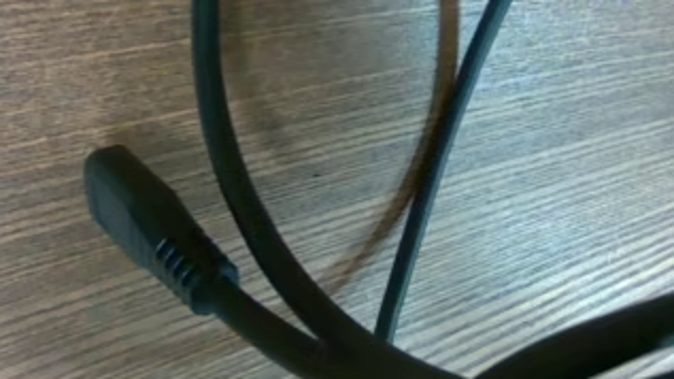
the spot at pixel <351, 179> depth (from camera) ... 0.18 m
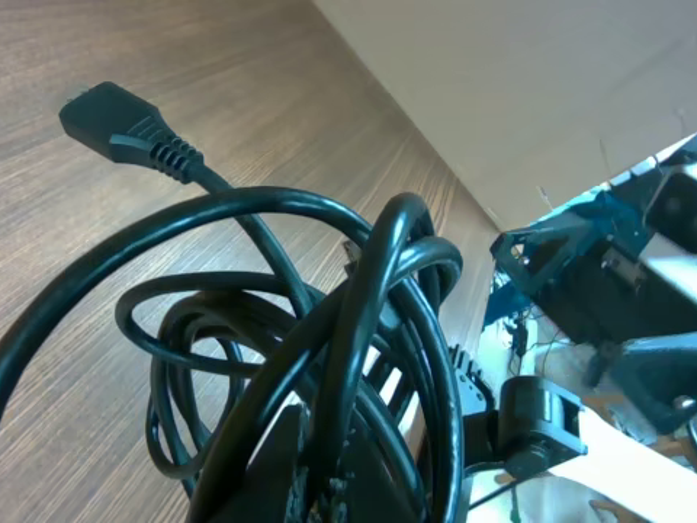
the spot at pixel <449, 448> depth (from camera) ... 0.11 m
